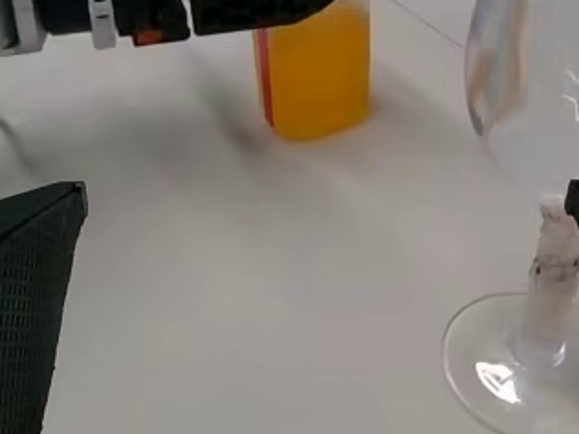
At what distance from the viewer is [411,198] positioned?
13.63 inches

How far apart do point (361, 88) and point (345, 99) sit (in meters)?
0.01

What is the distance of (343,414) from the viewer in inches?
10.20

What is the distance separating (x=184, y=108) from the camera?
1.329 ft

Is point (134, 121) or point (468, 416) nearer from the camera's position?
point (468, 416)

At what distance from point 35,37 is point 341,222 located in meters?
0.17

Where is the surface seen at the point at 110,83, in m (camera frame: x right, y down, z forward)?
(-0.109, -0.082, 0.430)

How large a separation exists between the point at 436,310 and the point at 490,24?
14.6 cm

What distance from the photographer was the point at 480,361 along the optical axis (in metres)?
0.28

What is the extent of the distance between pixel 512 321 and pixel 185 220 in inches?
5.76

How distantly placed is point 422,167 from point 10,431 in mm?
309

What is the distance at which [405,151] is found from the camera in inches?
14.80

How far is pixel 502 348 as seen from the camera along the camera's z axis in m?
0.28

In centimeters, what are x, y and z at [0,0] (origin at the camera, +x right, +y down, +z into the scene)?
(-13.0, -9.7, 30.8)

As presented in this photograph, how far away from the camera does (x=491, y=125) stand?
186mm

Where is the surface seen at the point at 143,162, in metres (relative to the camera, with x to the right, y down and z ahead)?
(-0.075, -0.029, 0.367)

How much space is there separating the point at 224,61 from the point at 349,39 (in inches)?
4.69

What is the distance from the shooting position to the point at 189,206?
342mm

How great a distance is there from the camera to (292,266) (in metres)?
0.31

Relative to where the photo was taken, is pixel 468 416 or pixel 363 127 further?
pixel 363 127
